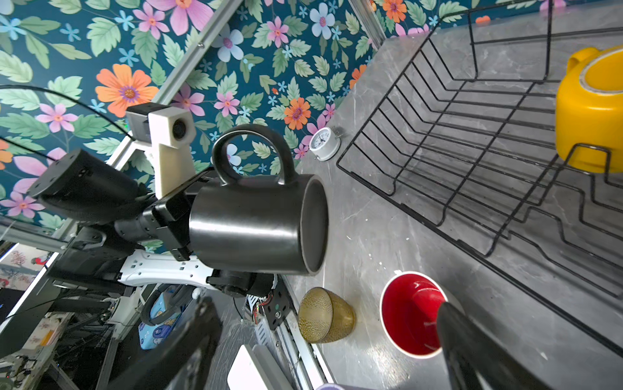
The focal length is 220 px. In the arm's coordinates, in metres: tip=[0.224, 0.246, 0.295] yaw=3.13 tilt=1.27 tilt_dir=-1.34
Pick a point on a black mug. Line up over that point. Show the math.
Black mug: pixel (256, 226)
Spot straight below the gripper: (471, 361)
Offset right in the image ≈ -0.058 m
Offset up in the image ≈ 0.061 m
Image right, in the arm's axes = (cos(yaw), sin(yaw)) = (cos(3.13), sin(3.13)) = (-1.000, 0.012)
Image up, in the arm's axes = (-sin(yaw), cos(yaw)) = (-0.012, -1.000)
Move = offset right * image right + offset up * image up = -0.058 * (-1.000, 0.012) + 0.061 * (-0.012, -1.000) = (0.057, -0.062) m
New position = tip + move = (0.224, 0.246) + (0.057, -0.062) = (0.281, 0.184) m
Length of the move = sqrt(0.057^2 + (-0.062)^2) = 0.084 m
Lined up already (within 0.02 m)? 0.084 >= 0.02, so no
